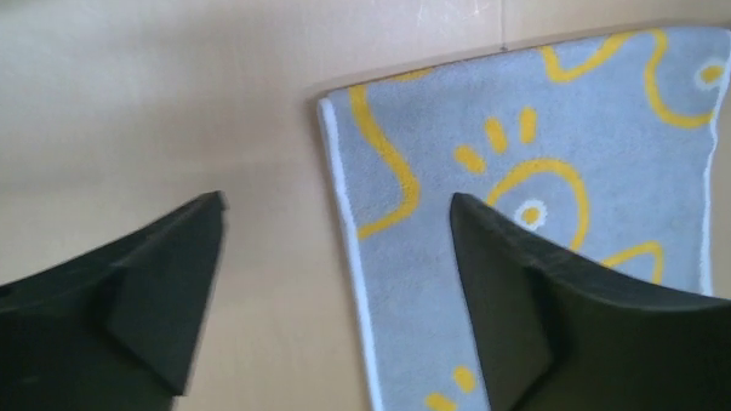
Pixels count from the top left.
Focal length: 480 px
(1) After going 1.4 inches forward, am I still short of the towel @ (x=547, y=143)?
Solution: yep
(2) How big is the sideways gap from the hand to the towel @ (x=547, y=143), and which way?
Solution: right by 4.5 inches
